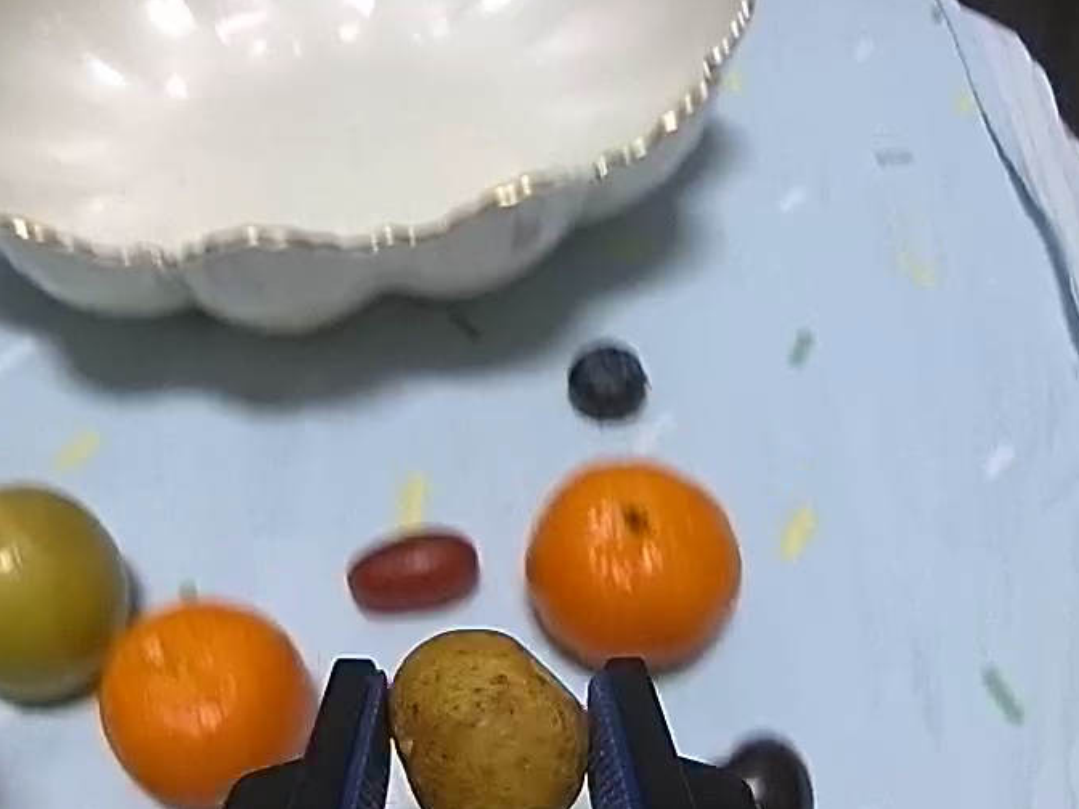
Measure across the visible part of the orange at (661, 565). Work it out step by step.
Real size ≈ 4.6 cm
Opposite edges: (524, 565), (741, 565)
Size in pixels = 741 − 524 = 217 px
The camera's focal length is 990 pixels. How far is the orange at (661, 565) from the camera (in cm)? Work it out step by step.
Depth = focal length × real size ÷ size in pixels = 990 × 4.6 ÷ 217 = 21.0 cm
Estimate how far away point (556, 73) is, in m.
0.36
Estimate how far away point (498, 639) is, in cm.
12.1
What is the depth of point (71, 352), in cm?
28.3
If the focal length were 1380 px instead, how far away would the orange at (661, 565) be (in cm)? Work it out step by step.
Depth = focal length × real size ÷ size in pixels = 1380 × 4.6 ÷ 217 = 29.3 cm
